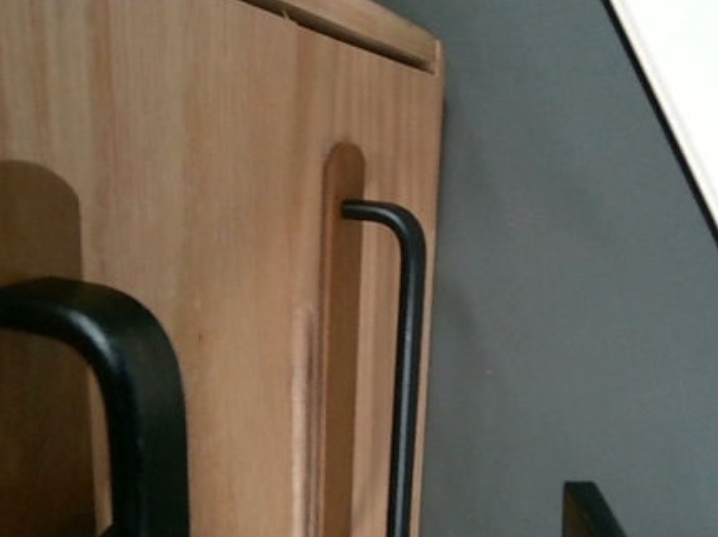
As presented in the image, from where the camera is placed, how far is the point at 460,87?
362 mm

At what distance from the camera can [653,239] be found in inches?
13.09

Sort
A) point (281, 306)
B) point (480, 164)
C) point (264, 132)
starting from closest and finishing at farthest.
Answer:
point (264, 132)
point (281, 306)
point (480, 164)

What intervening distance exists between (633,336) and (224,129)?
10.20 inches

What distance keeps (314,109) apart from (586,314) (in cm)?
20.6

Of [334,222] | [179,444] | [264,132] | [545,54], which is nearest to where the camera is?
[179,444]

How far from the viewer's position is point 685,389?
13.33 inches

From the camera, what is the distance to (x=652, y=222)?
13.05 inches

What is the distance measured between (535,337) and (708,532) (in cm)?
14.6

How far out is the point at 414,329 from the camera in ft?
0.829

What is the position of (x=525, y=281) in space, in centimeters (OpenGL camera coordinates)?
(9.6, -0.7, -36.6)

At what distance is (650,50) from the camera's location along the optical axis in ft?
1.036

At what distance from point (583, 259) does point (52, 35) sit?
0.289 metres

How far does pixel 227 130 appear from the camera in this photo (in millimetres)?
189

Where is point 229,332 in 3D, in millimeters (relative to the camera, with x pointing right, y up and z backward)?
(-39, -20, -201)

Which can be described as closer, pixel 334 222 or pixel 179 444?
pixel 179 444

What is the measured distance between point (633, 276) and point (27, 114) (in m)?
0.302

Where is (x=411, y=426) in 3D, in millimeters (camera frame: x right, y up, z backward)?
(22, -65, -265)

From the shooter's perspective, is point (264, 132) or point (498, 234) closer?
point (264, 132)

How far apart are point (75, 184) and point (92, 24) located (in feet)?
0.114

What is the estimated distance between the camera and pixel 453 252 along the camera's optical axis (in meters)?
0.382

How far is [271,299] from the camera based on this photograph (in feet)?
0.723

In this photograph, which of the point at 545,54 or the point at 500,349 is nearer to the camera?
the point at 545,54
